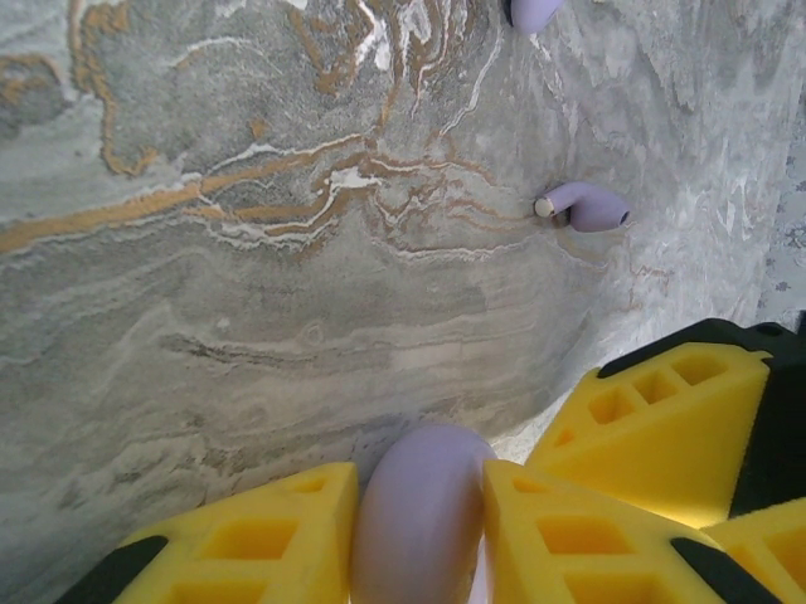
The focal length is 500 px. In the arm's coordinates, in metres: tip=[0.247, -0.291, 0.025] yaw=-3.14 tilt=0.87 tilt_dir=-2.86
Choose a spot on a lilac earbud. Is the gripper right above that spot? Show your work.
Lilac earbud: at (586, 208)
Going straight down, the gripper lands at: (416, 488)
Offset right in the image ≈ 0.079 m
Offset up in the image ≈ 0.049 m
Image right, in the arm's axes = (cos(yaw), sin(yaw)) = (cos(-3.14), sin(-3.14)) = (-1.000, -0.002)
Image up, in the arm's axes = (-sin(yaw), cos(yaw)) = (0.002, -1.000)
Move = offset right * image right + offset up * image up = 0.079 * (-1.000, -0.002) + 0.049 * (0.002, -1.000) = (-0.079, -0.049) m
Target = tip + move = (0.247, -0.291) + (-0.079, -0.049) = (0.168, -0.340) m
Length of the move = sqrt((-0.079)^2 + (-0.049)^2) = 0.093 m
Lined up (within 0.02 m)? 0.093 >= 0.02, so no
